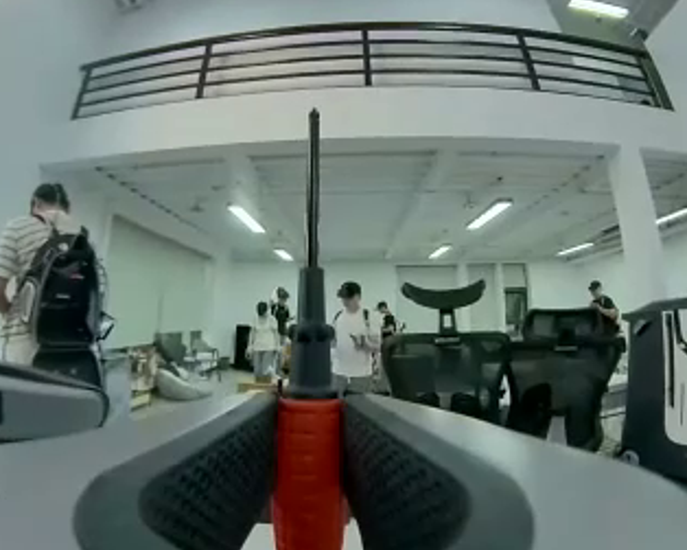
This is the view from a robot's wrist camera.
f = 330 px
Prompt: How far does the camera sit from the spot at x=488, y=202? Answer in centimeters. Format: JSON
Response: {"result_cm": 421.3}

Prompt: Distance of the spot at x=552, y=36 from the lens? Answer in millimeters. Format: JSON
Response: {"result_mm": 2500}

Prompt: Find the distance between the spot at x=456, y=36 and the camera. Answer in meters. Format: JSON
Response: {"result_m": 2.564}

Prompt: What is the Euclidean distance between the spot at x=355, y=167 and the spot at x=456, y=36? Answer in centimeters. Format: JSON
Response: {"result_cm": 163.7}

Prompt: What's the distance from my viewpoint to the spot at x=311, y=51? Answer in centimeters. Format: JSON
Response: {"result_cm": 257.6}

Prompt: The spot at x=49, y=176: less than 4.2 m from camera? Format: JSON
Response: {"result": true}

